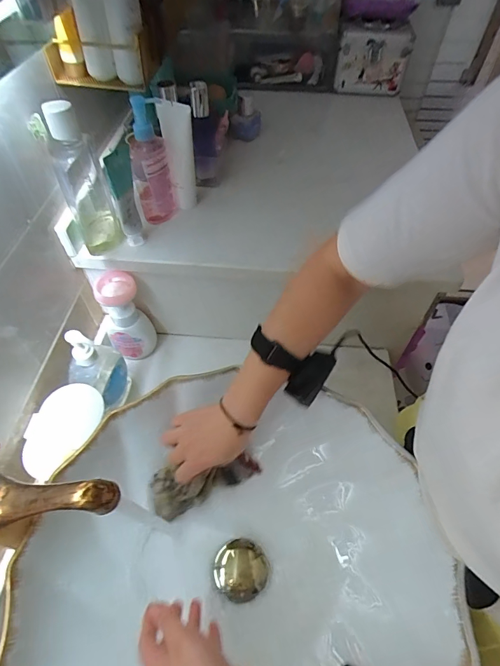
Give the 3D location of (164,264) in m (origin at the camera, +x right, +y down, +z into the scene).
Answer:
(-0.131, -0.105, 0.576)

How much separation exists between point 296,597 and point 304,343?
0.305 metres

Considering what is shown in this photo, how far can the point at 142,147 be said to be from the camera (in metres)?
0.541

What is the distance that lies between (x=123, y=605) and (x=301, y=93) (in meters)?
1.098

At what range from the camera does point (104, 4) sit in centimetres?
49.3

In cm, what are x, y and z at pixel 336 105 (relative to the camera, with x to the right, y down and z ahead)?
(21.5, -56.8, 94.0)

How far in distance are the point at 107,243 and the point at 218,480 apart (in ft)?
1.272

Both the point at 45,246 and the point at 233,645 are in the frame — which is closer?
the point at 233,645

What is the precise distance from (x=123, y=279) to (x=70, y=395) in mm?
202

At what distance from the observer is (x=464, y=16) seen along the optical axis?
1021mm

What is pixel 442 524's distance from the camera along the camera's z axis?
0.377 m

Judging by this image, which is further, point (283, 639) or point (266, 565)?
point (266, 565)

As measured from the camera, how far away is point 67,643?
38.7cm

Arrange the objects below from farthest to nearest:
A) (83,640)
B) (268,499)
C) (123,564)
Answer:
(268,499)
(123,564)
(83,640)

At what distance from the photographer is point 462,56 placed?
1091mm

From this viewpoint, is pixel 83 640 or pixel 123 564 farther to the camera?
pixel 123 564

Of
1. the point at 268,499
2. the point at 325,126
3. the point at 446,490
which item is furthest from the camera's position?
the point at 325,126

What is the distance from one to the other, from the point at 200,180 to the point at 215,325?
263 mm

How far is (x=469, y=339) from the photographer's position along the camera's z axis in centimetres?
26.0

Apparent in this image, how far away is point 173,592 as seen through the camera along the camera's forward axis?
452 mm

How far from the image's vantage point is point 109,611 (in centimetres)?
42.1

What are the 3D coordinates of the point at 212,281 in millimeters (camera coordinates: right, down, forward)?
(-58, -81, 589)

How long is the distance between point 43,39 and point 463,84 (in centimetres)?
119.0
